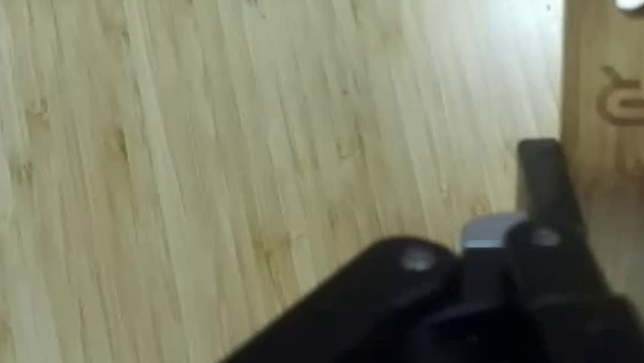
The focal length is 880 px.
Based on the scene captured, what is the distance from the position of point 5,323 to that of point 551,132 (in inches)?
7.66

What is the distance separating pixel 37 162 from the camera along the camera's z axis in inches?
12.81

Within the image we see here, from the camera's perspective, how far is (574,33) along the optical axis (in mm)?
151

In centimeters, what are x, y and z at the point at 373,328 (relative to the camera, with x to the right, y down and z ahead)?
(0.6, 1.7, 10.8)

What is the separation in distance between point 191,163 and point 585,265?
0.712 feet

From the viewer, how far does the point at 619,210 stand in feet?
0.526

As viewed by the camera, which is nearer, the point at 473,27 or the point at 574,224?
the point at 574,224

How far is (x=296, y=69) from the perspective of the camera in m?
0.315

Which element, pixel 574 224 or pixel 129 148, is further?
pixel 129 148

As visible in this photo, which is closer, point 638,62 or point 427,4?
point 638,62

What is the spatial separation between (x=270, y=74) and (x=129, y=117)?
0.166ft

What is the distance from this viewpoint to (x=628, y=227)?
0.530 feet

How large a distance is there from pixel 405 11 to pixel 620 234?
167 mm

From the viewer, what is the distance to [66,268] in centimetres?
32.1

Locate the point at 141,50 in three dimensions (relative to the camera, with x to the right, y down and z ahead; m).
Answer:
(-0.062, -0.047, 0.323)

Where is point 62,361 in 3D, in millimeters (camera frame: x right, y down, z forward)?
(-84, 58, 319)

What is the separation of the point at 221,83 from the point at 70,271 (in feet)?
0.263

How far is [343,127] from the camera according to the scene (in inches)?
12.26

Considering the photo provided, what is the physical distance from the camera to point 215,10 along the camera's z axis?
0.321 metres

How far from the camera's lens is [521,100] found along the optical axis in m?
0.304

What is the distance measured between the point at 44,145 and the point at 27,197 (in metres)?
0.018
